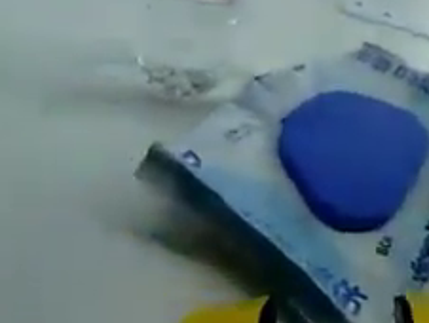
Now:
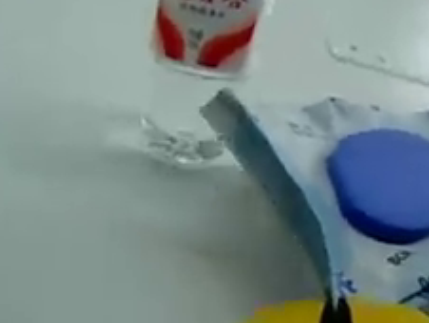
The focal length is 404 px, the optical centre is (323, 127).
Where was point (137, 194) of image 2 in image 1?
[129, 123]
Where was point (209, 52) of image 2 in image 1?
out of view
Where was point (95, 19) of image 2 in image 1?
out of view
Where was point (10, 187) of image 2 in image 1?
[3, 118]
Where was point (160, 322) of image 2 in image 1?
[140, 242]
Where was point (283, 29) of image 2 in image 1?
out of view
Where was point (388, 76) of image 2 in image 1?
[392, 31]
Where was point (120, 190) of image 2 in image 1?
[112, 120]
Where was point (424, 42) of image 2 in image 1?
out of view
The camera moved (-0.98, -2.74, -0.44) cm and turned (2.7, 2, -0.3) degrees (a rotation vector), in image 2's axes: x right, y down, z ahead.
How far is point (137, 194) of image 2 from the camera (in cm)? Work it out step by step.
In image 1: (129, 123)
Lens distortion: too large to triangulate
Depth ≈ 18.5 cm
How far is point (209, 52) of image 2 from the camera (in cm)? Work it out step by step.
In image 1: out of view, so can't triangulate
Depth ≈ 17.3 cm
